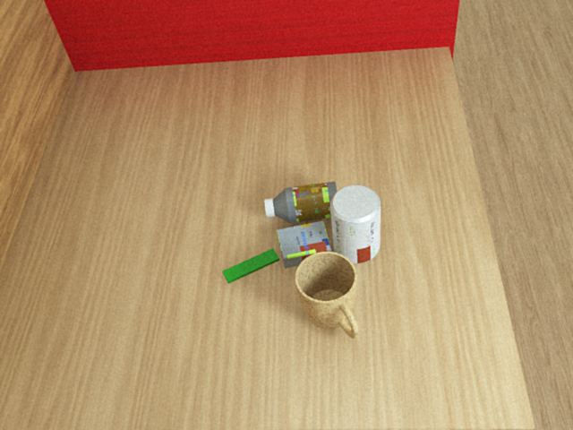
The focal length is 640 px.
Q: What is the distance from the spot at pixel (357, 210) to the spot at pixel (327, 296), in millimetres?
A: 141 mm
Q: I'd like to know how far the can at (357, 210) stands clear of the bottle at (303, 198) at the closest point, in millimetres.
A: 17 mm
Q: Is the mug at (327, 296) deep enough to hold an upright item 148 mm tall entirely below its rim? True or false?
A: False
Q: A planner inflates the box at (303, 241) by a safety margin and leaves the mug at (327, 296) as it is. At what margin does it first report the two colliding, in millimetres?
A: 49 mm
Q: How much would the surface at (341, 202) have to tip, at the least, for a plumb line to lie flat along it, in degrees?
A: 90°
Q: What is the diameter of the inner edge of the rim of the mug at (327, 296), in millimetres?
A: 80 mm
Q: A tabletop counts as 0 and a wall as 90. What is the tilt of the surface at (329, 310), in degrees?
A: 87°
